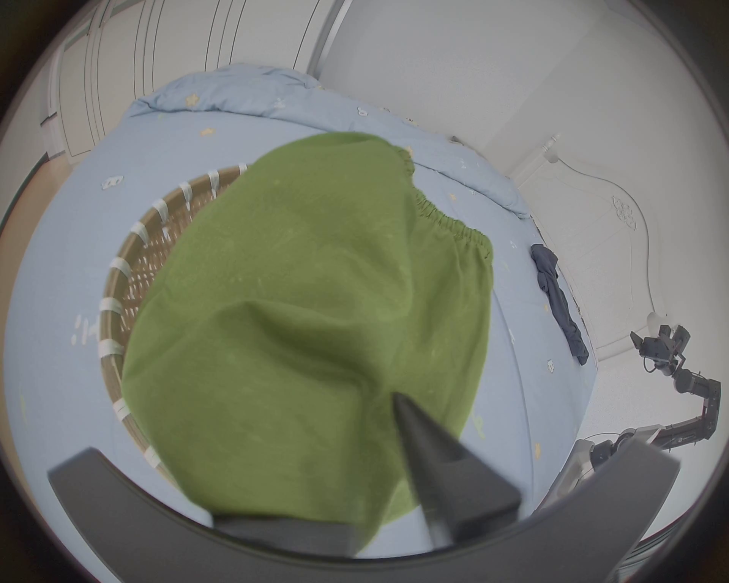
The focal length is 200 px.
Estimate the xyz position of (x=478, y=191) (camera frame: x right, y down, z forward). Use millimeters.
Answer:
(457, -403, 667)

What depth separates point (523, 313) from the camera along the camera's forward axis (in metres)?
0.390

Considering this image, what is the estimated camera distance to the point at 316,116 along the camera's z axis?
38.1cm

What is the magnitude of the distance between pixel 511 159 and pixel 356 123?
5.183ft

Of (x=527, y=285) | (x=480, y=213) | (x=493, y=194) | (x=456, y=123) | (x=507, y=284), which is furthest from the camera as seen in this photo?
(x=456, y=123)

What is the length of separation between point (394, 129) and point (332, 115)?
0.644ft

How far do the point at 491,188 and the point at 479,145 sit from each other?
1.275 metres

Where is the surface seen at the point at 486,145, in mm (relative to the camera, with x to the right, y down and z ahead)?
(1135, -1360, 1374)

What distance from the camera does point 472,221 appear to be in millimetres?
483

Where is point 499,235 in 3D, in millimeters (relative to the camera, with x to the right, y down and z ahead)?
(433, -181, 543)

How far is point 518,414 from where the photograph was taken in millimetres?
249

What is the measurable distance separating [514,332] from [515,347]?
1.39 inches

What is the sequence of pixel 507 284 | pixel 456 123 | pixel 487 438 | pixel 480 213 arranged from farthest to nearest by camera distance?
pixel 456 123, pixel 480 213, pixel 507 284, pixel 487 438

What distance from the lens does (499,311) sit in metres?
0.343

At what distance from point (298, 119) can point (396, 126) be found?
0.305 meters

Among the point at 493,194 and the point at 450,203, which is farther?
the point at 493,194

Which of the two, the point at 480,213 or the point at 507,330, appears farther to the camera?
the point at 480,213

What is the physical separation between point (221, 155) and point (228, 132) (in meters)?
0.099

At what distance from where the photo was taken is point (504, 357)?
0.956ft

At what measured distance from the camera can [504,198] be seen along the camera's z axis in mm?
728

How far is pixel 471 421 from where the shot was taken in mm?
210

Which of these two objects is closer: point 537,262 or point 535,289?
point 535,289

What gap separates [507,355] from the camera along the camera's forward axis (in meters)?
0.296
